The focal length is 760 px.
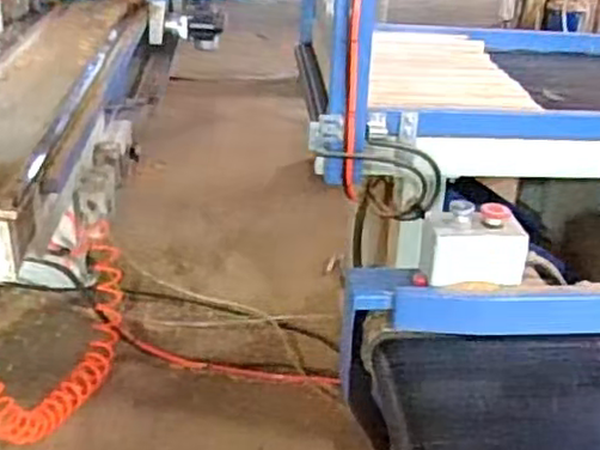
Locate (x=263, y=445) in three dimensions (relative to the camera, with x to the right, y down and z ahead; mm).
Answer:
(-94, 581, 2028)

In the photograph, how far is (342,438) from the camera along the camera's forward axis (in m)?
2.047

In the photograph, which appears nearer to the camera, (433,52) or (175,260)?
(433,52)

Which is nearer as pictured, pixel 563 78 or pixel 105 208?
pixel 563 78

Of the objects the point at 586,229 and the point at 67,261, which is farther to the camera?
the point at 67,261

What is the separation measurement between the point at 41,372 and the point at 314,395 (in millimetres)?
824

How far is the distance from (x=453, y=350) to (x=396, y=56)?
1335 millimetres

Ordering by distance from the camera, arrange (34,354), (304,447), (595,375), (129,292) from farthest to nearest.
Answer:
(129,292)
(34,354)
(304,447)
(595,375)

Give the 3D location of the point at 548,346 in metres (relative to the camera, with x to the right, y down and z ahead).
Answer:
(0.334, 0.163, 1.002)

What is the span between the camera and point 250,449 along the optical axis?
79.87 inches

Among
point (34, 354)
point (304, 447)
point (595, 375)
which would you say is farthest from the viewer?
point (34, 354)

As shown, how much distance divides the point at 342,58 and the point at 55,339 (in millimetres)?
1371

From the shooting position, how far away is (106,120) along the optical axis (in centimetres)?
283.2

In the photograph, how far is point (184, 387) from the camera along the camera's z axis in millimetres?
2198

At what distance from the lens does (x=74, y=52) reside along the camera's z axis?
2.747 metres

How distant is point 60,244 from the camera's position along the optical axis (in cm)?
234.9

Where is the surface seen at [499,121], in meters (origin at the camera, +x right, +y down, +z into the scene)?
(0.474, -0.246, 1.766)

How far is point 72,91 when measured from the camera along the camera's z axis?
231.9 centimetres

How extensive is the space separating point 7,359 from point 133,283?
1.582 ft

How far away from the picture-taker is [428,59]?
2169 millimetres

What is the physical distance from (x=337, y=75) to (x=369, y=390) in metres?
0.731

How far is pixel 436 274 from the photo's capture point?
0.980m

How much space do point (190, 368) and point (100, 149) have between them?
891mm
